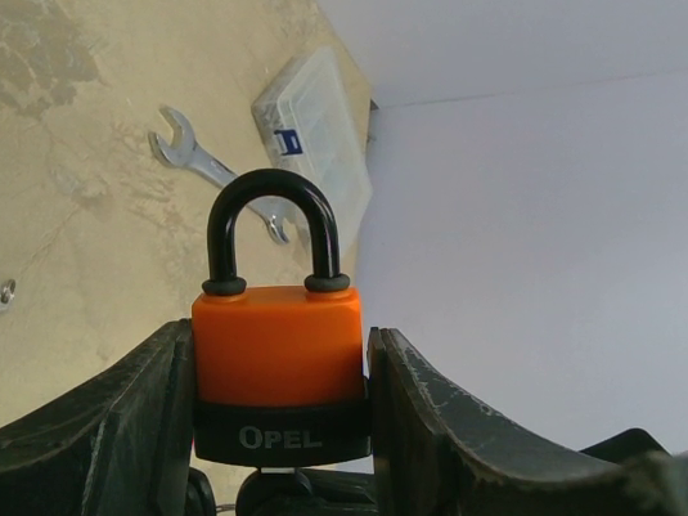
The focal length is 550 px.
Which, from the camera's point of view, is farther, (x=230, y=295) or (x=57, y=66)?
(x=57, y=66)

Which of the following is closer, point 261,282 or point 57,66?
point 57,66

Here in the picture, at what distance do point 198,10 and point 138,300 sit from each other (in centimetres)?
25.0

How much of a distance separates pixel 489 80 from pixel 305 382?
76.9 cm

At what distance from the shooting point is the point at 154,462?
0.311ft

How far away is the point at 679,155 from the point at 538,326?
0.28 m

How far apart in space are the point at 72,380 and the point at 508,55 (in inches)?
26.27

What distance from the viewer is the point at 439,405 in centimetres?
9.1

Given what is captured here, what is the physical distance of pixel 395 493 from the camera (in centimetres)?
10.1

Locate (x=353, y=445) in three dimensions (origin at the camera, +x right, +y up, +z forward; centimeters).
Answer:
(0.2, -4.3, 12.9)

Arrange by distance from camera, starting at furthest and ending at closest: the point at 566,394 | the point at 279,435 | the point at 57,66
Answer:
the point at 566,394, the point at 57,66, the point at 279,435

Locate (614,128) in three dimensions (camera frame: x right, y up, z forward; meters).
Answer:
(0.365, 0.176, 0.760)

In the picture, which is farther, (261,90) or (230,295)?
(261,90)

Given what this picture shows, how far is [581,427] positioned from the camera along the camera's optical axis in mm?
677

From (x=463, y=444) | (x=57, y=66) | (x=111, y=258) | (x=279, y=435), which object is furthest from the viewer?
(x=111, y=258)

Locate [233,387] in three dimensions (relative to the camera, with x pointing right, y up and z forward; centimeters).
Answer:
(-2.6, -3.0, 12.7)

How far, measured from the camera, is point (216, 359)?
12.8 cm

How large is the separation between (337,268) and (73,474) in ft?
0.28

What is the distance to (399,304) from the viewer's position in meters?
0.81

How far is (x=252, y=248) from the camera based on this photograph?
21.14 inches

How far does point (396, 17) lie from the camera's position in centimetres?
68.9

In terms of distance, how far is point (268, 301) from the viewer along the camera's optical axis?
132 mm

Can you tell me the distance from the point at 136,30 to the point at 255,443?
361mm
